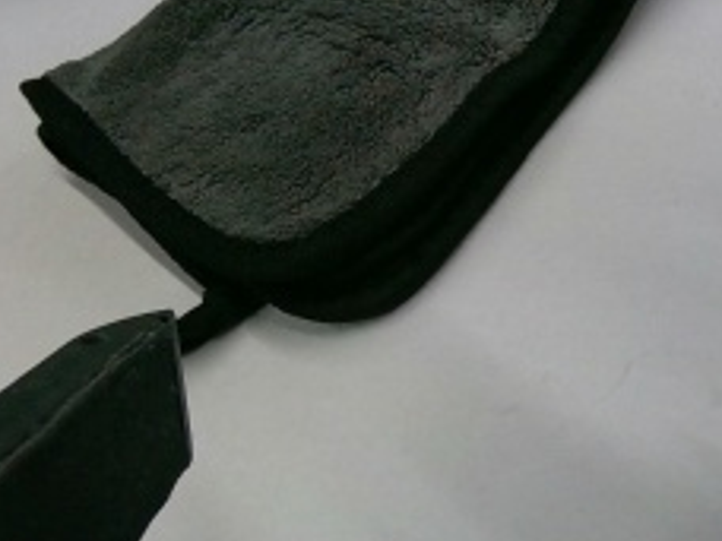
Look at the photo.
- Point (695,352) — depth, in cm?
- 13.6 cm.
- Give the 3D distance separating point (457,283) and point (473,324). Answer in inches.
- 0.5 in.
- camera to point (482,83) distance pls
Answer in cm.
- 18.3 cm.
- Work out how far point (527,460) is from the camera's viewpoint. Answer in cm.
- 13.5 cm.
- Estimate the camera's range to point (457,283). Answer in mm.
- 170 mm.
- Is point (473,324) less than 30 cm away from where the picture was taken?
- Yes.
